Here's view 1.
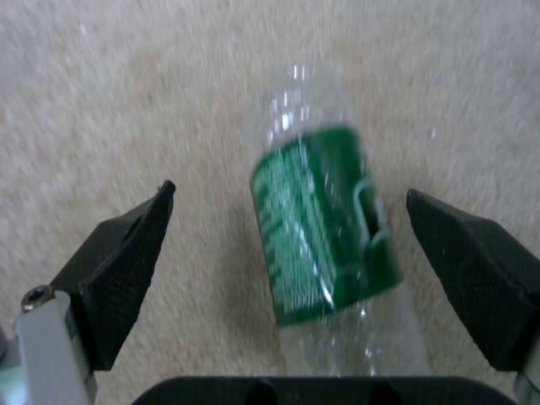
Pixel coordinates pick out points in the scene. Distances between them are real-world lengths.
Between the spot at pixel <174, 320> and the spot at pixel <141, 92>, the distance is one hundred thirteen millimetres.
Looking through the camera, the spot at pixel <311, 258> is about ninety-six millimetres away.
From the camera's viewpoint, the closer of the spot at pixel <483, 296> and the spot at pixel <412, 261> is the spot at pixel <483, 296>.
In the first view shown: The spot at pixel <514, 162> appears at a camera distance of one hundred fifty-one millimetres.
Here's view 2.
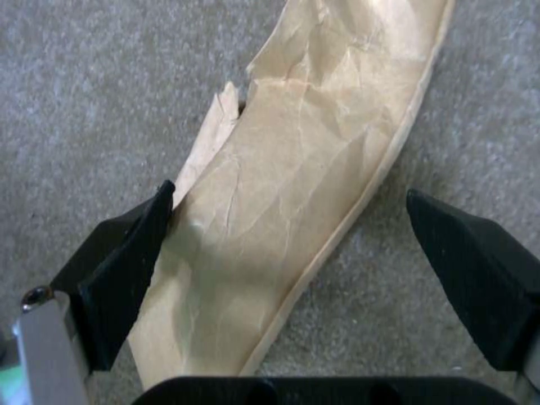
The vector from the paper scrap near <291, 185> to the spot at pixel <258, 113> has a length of thirty-nine millimetres.
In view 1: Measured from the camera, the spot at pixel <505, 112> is one hundred sixty millimetres away.
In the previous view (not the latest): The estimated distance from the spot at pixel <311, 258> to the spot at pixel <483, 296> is fifty-one millimetres.
